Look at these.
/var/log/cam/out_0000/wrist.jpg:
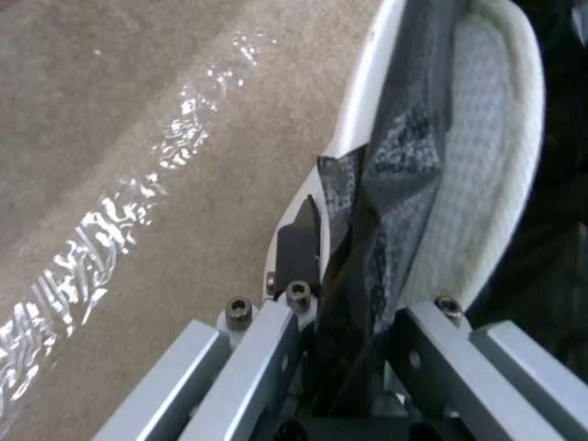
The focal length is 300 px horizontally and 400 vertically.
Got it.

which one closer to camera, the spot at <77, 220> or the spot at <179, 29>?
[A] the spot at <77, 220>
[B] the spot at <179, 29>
[A]
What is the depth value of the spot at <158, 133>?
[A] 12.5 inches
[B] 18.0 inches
[A]
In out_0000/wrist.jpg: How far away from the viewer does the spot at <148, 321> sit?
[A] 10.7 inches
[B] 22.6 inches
[A]
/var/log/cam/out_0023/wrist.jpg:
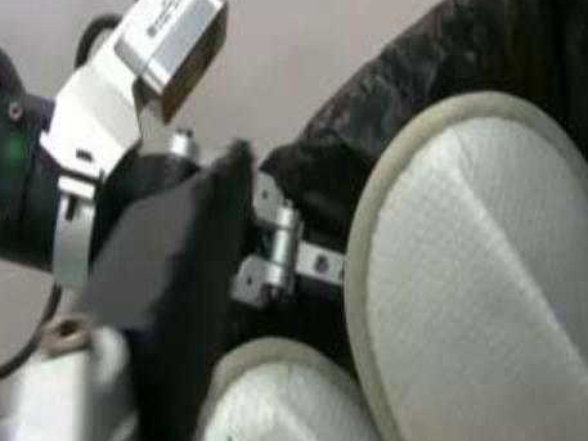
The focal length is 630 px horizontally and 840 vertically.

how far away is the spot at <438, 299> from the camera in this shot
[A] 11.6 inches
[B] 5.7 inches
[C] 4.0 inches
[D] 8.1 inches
[D]
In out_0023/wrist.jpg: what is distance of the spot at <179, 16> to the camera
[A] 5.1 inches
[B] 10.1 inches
[B]
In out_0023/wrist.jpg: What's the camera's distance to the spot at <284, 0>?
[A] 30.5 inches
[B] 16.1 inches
[A]
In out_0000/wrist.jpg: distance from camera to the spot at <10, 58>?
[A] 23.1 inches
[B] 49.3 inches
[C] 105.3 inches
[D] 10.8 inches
[D]
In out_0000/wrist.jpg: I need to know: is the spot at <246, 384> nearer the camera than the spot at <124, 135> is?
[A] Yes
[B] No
[A]
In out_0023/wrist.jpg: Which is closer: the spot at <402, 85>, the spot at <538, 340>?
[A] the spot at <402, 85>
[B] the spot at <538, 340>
[B]
